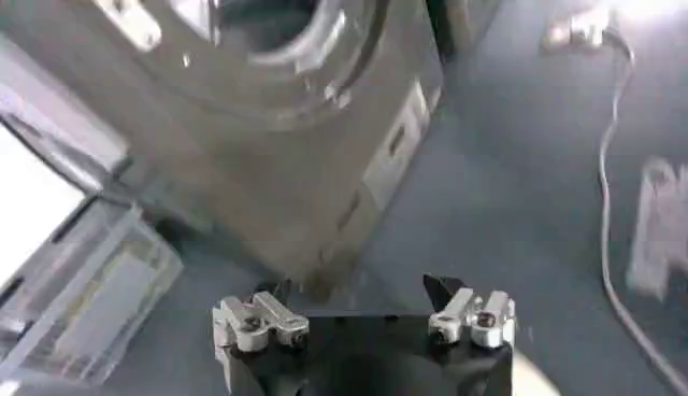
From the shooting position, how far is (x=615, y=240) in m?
0.682

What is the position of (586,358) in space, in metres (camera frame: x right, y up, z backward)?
(0.402, -0.260, -0.585)

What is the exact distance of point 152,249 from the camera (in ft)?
3.448

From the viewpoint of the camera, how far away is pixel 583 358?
587mm

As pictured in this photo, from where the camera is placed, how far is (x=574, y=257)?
27.33 inches

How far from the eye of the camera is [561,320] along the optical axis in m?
0.637

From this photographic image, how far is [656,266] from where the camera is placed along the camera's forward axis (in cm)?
62.6

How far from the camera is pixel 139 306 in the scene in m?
1.036

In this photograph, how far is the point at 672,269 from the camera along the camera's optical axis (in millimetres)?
613

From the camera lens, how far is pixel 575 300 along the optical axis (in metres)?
0.646
